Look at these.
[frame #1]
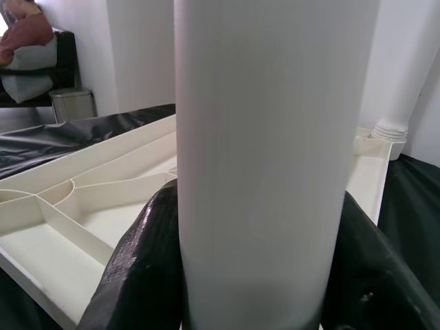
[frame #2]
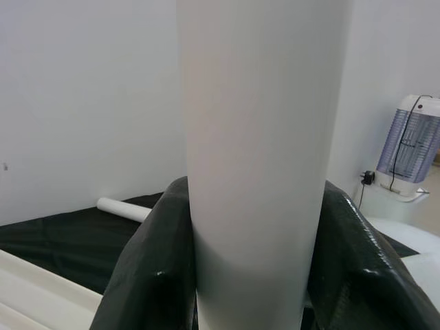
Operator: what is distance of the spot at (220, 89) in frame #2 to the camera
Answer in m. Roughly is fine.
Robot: 0.06 m.
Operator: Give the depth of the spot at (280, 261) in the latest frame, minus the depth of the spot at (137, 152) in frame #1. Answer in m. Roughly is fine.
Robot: -0.33 m.
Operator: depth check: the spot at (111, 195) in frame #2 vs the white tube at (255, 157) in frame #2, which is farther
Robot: The spot at (111, 195) in frame #2.
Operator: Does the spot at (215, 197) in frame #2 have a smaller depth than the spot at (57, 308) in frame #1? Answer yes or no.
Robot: Yes.
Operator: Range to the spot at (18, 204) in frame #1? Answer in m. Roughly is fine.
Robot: 0.27 m.
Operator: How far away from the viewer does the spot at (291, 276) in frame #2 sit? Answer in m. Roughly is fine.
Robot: 0.07 m.
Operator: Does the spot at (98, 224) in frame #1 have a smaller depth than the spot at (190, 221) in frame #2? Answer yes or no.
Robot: No.
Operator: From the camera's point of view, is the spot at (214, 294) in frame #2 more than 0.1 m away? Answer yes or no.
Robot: No.
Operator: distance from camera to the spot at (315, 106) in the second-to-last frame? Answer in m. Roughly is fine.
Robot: 0.05 m.
